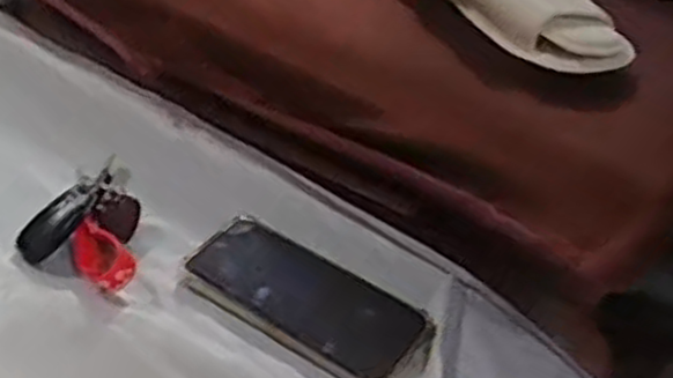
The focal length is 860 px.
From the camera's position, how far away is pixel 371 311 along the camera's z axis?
582 millimetres

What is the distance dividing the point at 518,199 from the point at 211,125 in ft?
0.88

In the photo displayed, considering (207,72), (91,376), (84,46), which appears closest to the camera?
(91,376)

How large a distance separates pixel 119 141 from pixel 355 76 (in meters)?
0.21

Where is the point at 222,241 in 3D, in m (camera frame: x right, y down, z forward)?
(-0.081, 0.037, 0.609)

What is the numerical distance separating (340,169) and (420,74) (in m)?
0.10

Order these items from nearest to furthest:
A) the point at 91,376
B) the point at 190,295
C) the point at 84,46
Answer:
the point at 91,376 → the point at 190,295 → the point at 84,46

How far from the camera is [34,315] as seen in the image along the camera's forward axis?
550 mm

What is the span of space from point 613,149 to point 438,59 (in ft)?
0.49

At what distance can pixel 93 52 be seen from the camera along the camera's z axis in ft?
2.58

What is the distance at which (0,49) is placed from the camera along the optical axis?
0.83m

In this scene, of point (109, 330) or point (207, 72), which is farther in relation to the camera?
point (207, 72)

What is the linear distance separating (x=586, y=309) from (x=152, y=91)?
41.0cm

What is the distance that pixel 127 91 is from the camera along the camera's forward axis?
29.97 inches

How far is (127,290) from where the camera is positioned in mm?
580

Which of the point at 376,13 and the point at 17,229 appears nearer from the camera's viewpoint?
the point at 17,229

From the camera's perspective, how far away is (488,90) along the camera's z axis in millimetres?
651

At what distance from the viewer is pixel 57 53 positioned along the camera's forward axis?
2.645 ft

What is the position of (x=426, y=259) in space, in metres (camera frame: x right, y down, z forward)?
(0.065, 0.051, 0.632)

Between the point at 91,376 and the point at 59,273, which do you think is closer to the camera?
the point at 91,376

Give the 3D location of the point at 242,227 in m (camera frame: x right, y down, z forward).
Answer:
(-0.069, 0.028, 0.625)

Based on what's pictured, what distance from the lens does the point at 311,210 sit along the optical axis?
0.66 m

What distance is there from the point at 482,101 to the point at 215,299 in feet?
0.80
